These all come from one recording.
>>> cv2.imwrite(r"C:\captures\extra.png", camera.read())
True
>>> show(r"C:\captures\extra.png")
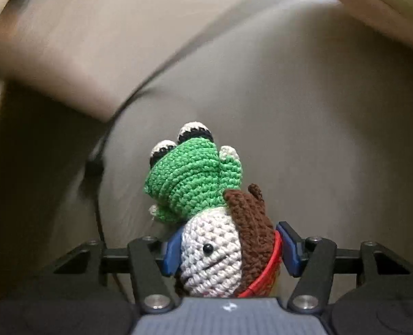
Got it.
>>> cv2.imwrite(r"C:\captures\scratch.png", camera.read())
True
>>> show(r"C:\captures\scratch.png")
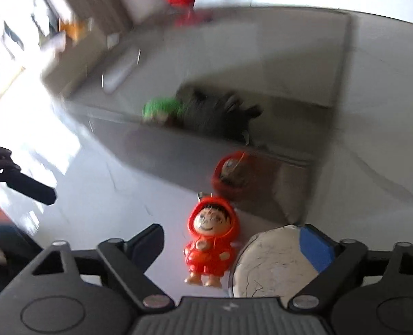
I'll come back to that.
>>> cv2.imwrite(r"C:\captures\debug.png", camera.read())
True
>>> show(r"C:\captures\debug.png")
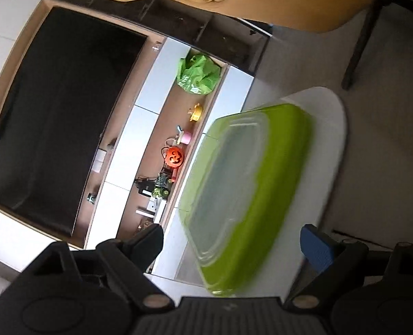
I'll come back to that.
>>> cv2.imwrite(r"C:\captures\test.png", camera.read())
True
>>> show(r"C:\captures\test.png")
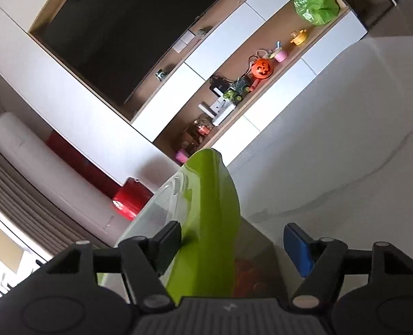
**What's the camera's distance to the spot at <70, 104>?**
1644 mm

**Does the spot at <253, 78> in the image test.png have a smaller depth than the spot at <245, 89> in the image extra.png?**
nope

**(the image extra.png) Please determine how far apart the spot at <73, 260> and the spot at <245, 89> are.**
197 mm

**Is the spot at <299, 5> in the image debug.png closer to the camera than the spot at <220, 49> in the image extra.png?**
nope

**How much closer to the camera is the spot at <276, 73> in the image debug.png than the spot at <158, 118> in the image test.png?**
251 mm

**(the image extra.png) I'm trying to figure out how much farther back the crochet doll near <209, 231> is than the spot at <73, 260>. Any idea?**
41 mm

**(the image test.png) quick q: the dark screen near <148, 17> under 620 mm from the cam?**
nope

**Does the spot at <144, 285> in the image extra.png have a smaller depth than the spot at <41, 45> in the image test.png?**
yep

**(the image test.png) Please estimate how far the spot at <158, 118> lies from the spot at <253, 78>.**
738 mm

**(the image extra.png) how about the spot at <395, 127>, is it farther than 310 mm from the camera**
nope

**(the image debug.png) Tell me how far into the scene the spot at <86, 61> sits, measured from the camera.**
1625 mm

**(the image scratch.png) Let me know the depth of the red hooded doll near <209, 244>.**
234 mm

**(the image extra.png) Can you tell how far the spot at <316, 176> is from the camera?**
206 mm

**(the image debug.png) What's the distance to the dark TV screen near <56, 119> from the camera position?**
1629 mm

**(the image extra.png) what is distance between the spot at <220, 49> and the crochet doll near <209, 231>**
183 mm

